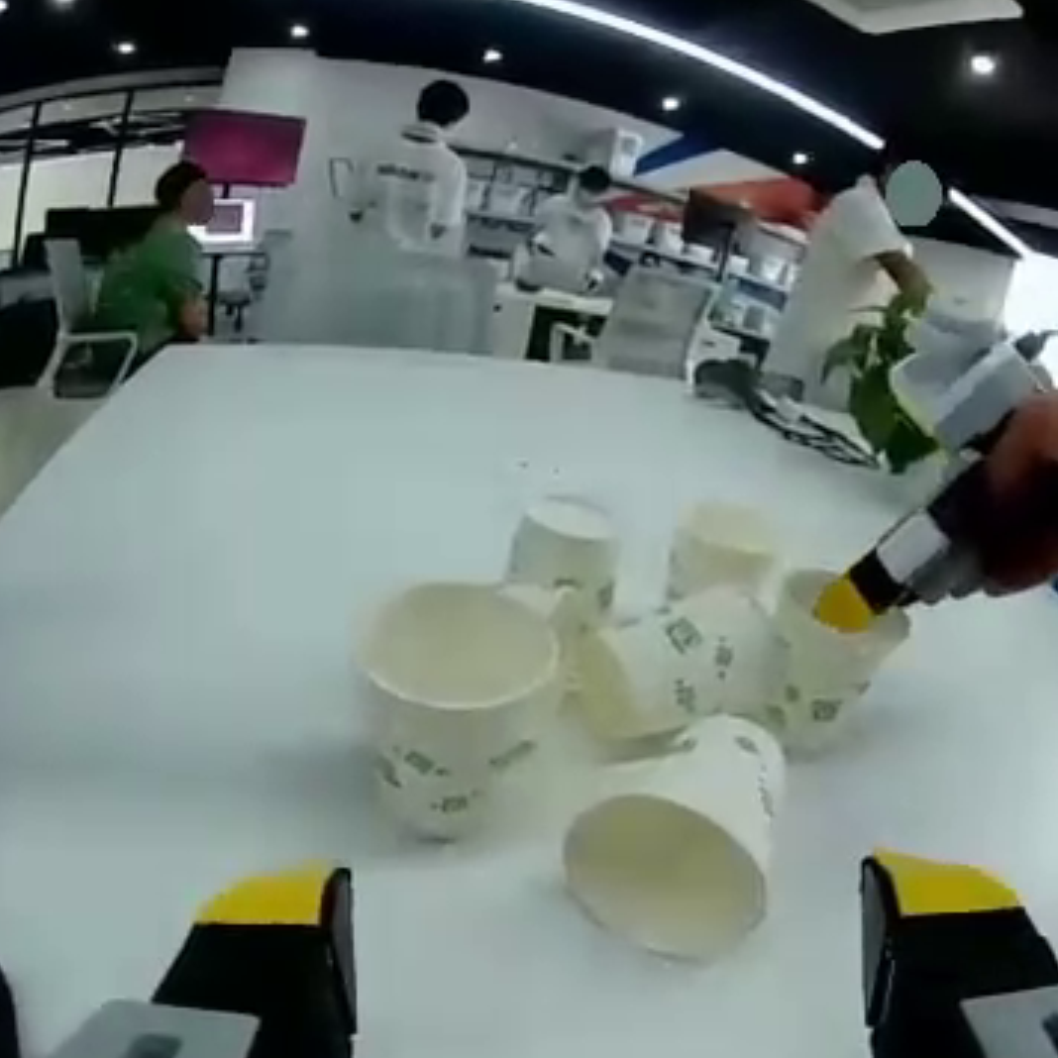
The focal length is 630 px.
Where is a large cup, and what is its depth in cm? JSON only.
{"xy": [459, 661], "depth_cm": 23.8}
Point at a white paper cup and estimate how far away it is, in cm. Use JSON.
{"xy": [690, 899], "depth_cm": 22.0}
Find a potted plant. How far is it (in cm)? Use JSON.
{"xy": [875, 343], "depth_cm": 80.5}
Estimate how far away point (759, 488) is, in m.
0.73
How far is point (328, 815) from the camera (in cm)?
22.5
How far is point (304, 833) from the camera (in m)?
0.21
